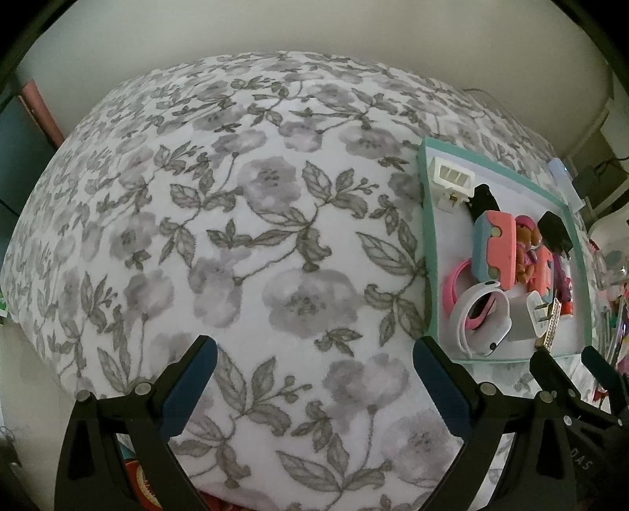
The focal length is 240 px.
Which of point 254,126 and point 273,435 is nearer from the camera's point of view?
point 273,435

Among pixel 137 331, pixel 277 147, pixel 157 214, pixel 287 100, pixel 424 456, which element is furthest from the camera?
pixel 287 100

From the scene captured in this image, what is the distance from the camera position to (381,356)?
0.581 feet

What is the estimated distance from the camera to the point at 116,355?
16.6 cm

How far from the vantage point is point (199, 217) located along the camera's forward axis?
21.6cm

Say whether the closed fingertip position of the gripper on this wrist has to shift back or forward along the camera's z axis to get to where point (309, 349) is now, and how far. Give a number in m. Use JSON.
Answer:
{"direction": "forward", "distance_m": 0.049}

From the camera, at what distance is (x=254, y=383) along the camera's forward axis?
0.168 m

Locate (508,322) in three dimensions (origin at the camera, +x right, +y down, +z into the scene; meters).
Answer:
(0.151, 0.041, 0.139)

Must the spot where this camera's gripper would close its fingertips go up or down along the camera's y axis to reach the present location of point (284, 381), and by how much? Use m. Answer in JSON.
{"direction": "down", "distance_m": 0.050}

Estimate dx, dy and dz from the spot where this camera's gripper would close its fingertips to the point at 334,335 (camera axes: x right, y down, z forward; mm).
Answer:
(16, 16, 52)

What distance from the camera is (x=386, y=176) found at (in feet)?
0.776

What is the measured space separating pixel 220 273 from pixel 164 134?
0.257m

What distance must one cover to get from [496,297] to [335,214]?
0.531 feet

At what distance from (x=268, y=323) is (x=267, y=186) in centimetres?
13.3

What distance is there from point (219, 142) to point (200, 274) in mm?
171

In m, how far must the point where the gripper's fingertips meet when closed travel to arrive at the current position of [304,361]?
0.057

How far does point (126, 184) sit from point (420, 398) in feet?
1.328

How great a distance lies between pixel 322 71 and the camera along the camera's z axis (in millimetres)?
320

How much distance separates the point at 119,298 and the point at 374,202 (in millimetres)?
275

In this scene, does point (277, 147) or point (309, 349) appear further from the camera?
point (277, 147)

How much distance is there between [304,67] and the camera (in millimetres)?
328

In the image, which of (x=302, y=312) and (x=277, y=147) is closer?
(x=302, y=312)

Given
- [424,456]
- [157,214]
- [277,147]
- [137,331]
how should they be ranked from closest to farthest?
[424,456] < [137,331] < [157,214] < [277,147]

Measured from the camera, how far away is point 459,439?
147mm

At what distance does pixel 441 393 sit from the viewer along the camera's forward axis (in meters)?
0.077

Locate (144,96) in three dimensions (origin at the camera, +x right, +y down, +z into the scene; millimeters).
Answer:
(-367, -376, 325)

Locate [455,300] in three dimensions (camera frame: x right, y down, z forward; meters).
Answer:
(0.119, 0.026, 0.177)
